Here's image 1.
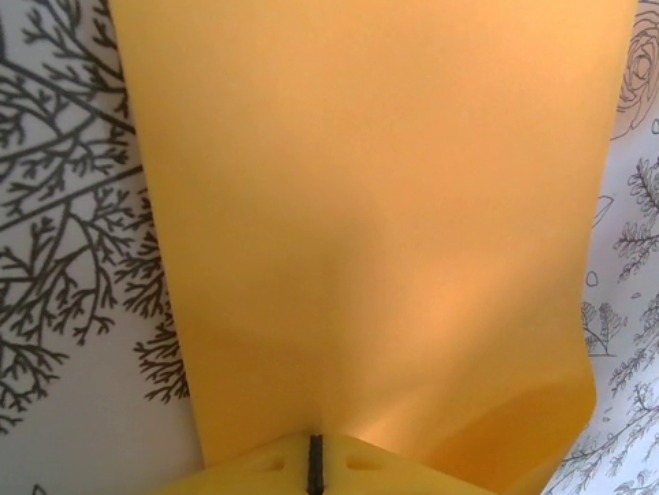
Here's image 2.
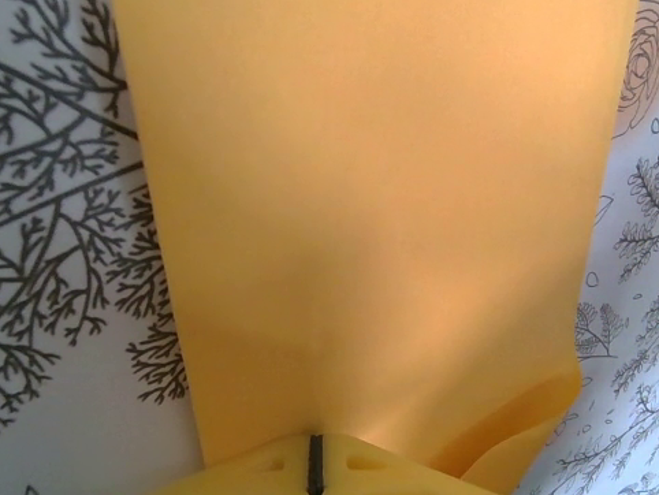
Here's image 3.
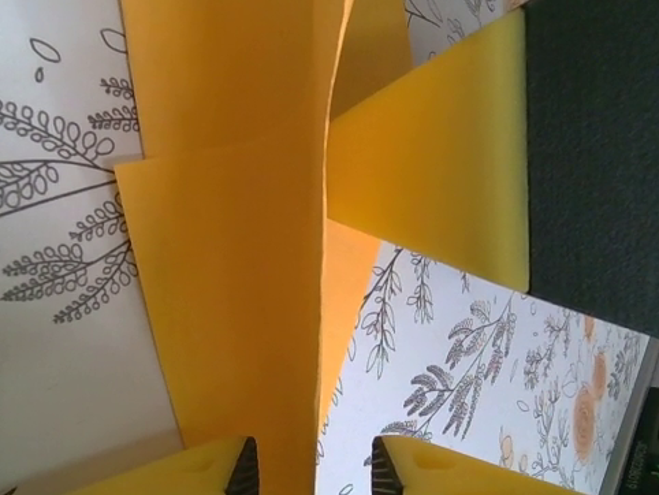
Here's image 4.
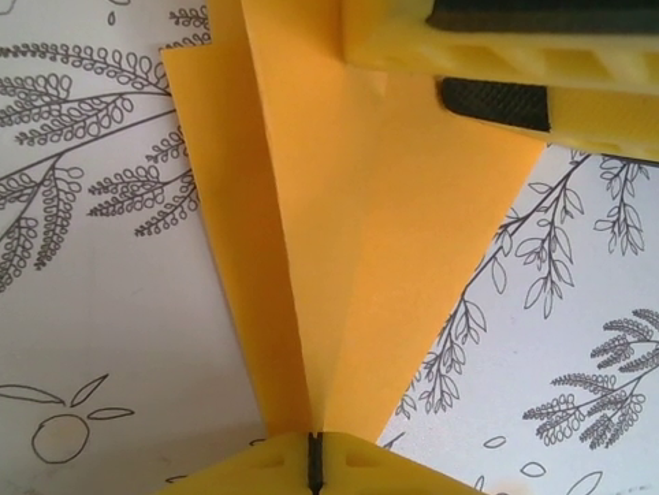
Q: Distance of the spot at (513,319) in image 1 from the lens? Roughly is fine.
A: Looks like 114 mm.
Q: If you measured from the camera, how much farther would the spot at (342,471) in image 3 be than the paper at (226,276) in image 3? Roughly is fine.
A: It's 32 mm deeper.
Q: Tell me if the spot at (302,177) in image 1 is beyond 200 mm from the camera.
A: no
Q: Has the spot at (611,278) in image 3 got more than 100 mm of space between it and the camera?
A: no
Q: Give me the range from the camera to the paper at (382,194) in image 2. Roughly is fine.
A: 80 mm.
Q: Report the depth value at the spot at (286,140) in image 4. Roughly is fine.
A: The camera is 90 mm from the spot at (286,140) in image 4.
